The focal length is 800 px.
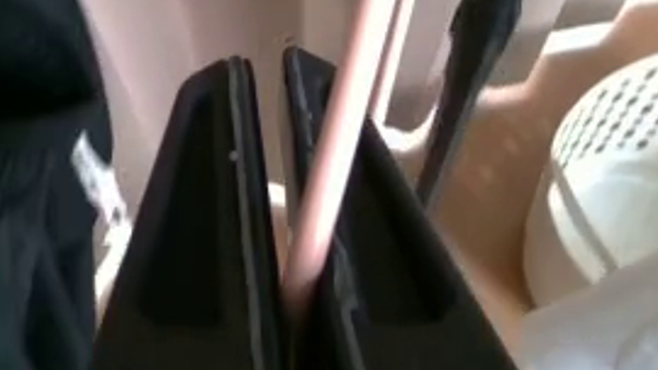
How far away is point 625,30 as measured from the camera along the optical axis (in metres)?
1.430

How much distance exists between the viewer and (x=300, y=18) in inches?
32.93

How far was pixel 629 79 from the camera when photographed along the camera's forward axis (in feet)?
3.444

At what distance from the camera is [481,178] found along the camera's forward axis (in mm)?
1307

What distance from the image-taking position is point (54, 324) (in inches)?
12.05

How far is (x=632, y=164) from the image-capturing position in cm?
127.0

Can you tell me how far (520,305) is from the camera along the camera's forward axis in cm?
121.8

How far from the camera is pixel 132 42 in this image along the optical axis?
75.6 cm
